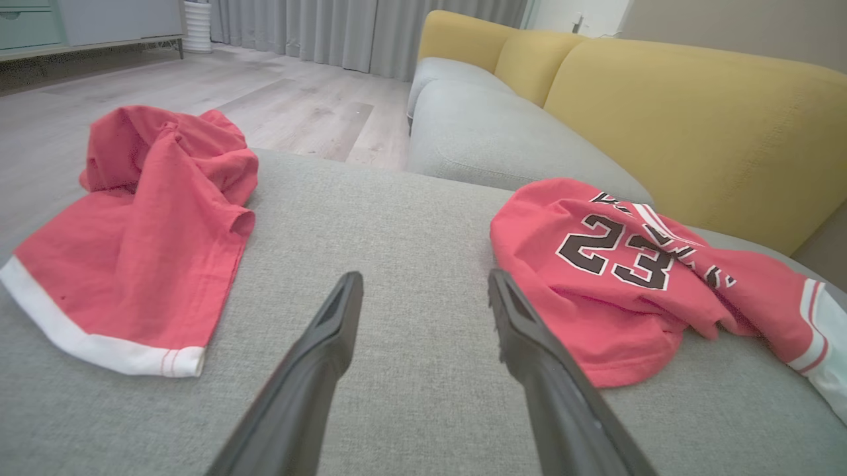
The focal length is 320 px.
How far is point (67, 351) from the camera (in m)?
0.168
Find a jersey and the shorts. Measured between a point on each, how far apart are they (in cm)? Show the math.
Jersey: pixel (562, 290), depth ~ 26.3 cm
Shorts: pixel (145, 245), depth ~ 20.1 cm
Offset across the image ~ 29.3 cm
Depth offset = 26.3 - 20.1 = 6.2 cm
Distance = sqrt(offset across the image**2 + depth offset**2) = sqrt(29.3**2 + 6.2**2) = 29.9 cm
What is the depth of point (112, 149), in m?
0.243
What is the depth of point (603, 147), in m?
1.066
